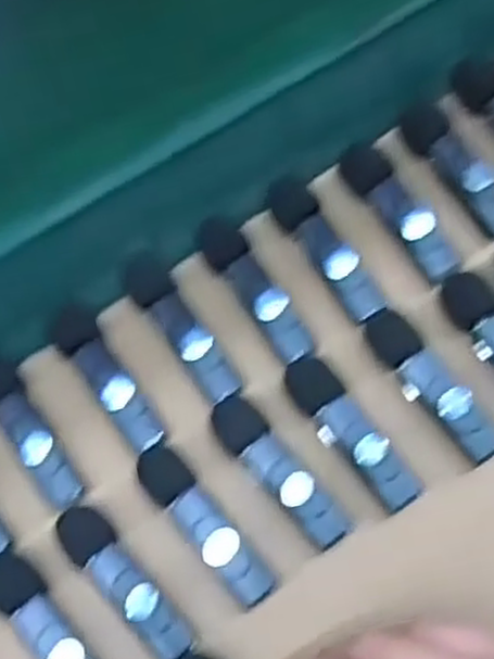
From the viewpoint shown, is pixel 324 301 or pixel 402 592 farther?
pixel 324 301

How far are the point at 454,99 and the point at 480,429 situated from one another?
13.7 cm

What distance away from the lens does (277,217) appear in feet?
1.111

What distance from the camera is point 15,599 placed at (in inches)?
10.98

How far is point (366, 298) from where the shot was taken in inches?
12.77

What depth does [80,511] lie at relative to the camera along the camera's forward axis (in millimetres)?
294

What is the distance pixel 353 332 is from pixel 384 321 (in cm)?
1.3

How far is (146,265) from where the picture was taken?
32.8cm

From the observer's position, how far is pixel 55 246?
37.2cm

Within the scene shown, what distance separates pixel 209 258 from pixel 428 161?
96 millimetres

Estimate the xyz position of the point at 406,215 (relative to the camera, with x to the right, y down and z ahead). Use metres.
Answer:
(0.060, -0.042, 0.333)

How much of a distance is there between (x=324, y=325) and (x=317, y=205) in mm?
47

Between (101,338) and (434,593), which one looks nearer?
(434,593)

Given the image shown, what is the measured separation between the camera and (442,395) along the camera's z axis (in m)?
0.306

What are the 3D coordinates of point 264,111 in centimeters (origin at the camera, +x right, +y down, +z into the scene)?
(0.7, -9.9, 41.0)

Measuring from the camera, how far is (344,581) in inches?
11.39

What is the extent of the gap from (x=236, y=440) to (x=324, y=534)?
4.5 centimetres

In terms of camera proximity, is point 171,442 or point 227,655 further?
point 171,442

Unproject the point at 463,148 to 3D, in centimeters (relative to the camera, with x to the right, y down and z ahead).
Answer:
(8.4, -6.9, 34.9)

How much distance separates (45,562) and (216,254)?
0.427 feet

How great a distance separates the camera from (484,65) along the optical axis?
1.190 feet
